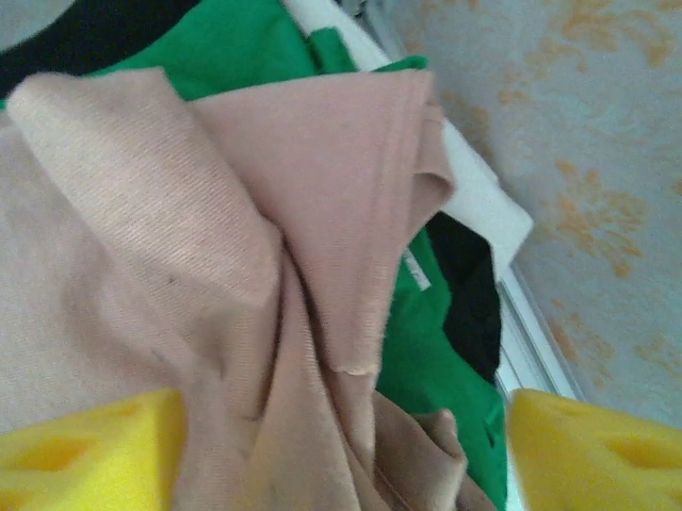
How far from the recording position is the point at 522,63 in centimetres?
17.8

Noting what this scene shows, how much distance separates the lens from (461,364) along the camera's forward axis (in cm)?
15.7

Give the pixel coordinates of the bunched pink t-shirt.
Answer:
[160, 213]

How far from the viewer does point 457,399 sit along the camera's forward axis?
0.150 meters

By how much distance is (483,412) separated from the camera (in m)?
0.160

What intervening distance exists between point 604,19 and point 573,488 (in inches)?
5.72

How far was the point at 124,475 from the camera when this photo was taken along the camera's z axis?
0.230ft

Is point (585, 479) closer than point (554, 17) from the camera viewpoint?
Yes

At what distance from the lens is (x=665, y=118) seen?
135mm

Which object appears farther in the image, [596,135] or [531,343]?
[531,343]

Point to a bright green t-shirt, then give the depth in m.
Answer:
(438,362), 0.149 m

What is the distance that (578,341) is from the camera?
23.8 cm

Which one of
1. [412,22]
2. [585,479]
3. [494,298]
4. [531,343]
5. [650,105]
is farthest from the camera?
[531,343]

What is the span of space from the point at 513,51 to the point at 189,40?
0.133 meters

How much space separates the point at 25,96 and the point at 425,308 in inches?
5.04

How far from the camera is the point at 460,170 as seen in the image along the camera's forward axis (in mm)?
200

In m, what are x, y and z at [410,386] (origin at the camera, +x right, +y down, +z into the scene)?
(0.023, 0.047, 0.144)

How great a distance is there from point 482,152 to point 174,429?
0.202 metres

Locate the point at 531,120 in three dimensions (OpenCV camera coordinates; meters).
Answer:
(0.084, -0.059, 0.186)
